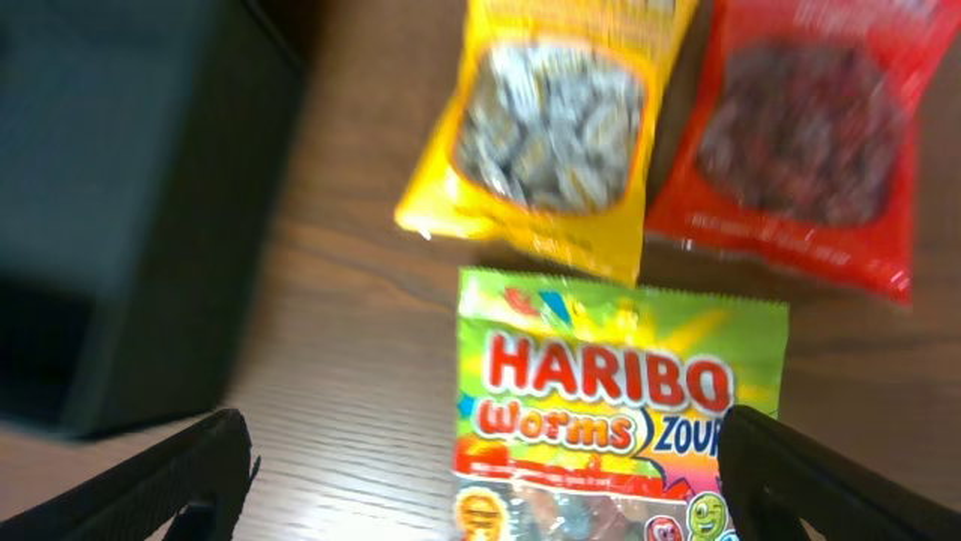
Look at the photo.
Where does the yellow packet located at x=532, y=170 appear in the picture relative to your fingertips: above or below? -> In the picture, the yellow packet located at x=532, y=170 is above the fingertips.
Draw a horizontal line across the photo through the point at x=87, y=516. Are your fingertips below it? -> No.
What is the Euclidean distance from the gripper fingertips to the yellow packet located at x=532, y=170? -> 15 cm in a straight line.
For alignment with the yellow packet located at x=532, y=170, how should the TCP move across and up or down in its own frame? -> You'd move 2 cm right and 2 cm up.
